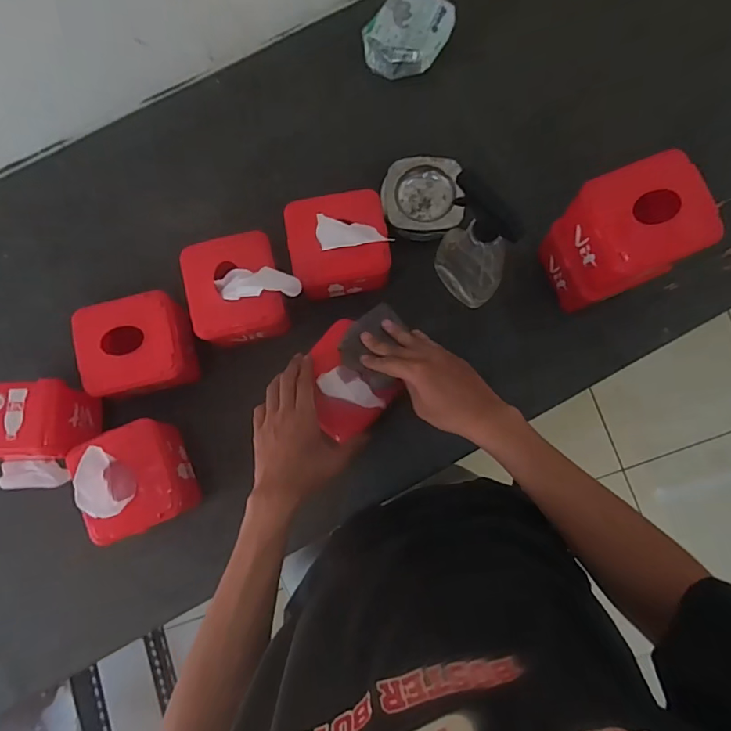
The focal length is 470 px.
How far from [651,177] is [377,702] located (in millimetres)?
564

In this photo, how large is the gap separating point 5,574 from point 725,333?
5.920ft

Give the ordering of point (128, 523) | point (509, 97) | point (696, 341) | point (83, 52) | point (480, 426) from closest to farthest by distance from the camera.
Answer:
1. point (480, 426)
2. point (128, 523)
3. point (83, 52)
4. point (509, 97)
5. point (696, 341)

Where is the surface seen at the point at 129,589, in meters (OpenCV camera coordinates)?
(-0.373, 0.355, 0.743)

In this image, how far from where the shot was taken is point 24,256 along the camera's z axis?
0.739 metres

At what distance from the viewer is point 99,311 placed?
23.39 inches

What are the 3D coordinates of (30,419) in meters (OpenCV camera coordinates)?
(-0.396, 0.064, 0.563)

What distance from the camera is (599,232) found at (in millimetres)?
526

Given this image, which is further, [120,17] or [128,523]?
[120,17]

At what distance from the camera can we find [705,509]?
4.887 feet

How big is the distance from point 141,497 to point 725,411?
162.1 centimetres

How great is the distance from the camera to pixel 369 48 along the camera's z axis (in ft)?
2.384

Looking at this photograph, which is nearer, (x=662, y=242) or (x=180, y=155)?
(x=662, y=242)

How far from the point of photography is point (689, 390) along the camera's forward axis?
1.499m

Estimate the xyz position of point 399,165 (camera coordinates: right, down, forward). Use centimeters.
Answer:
(4.9, -28.6, 69.2)

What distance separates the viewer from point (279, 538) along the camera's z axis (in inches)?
18.37

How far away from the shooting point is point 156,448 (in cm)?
57.2

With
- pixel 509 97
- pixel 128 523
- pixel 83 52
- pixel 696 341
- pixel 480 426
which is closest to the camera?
pixel 480 426

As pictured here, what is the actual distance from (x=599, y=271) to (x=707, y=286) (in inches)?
9.37

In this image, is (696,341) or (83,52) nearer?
(83,52)

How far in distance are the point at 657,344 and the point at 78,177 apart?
0.873 meters

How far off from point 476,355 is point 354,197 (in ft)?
0.919

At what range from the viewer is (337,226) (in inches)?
22.22
